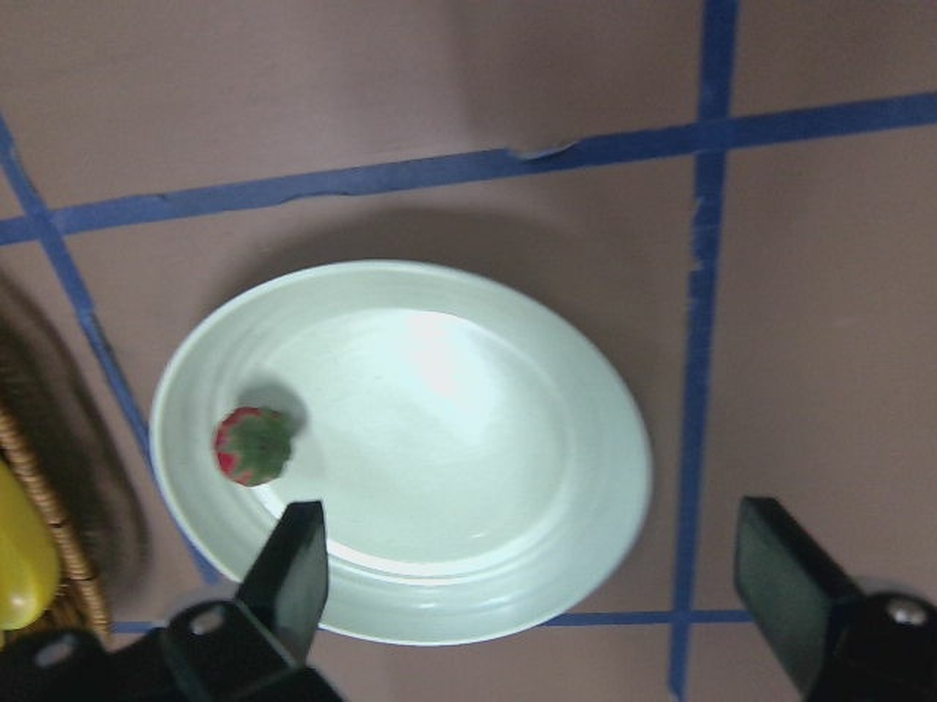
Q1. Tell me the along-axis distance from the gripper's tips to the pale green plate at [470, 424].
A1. 11.5 centimeters

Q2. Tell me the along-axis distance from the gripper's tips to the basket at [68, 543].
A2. 11.1 centimeters

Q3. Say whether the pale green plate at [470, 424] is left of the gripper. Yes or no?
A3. yes

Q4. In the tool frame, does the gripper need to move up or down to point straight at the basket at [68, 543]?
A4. down

